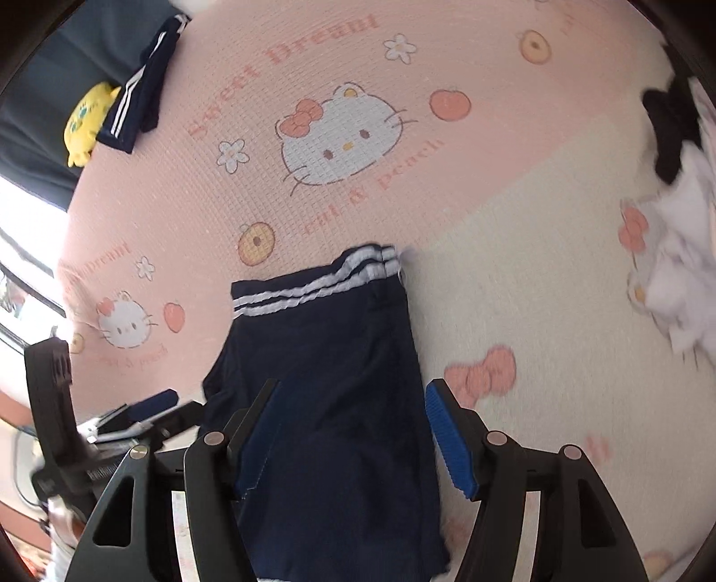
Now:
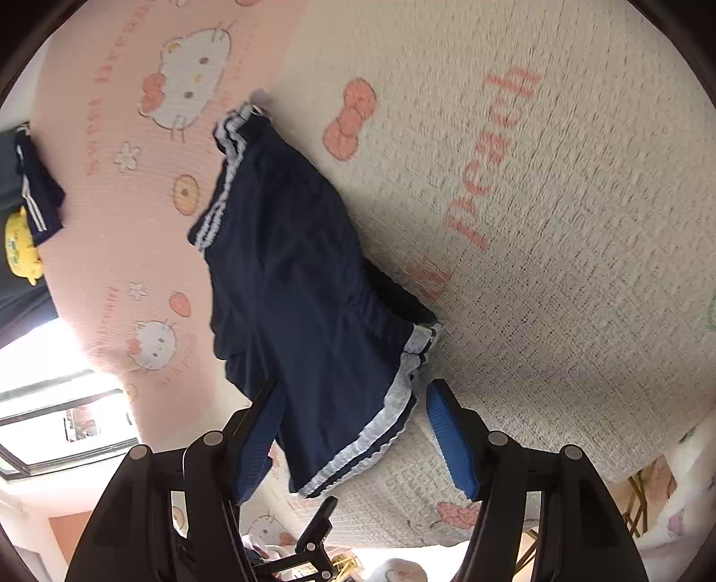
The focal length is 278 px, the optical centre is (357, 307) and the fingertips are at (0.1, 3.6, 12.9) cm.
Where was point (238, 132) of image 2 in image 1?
[372, 280]
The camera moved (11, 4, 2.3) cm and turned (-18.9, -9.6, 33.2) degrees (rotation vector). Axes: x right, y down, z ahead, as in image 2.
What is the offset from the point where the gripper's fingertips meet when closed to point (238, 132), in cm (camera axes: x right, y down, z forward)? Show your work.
Same point in image 1: (372, 280)
Lens distortion: too large to triangulate
Depth ≈ 19.2 cm
Right of the camera ≈ -10.5 cm
Down from the camera ≈ -15.4 cm
From the fingertips = (right, down, depth) − fingertips = (-10.5, -15.4, 19.2) − (0.1, 3.6, 12.9) = (-10.6, -19.0, 6.3) cm
Between the fingers? no
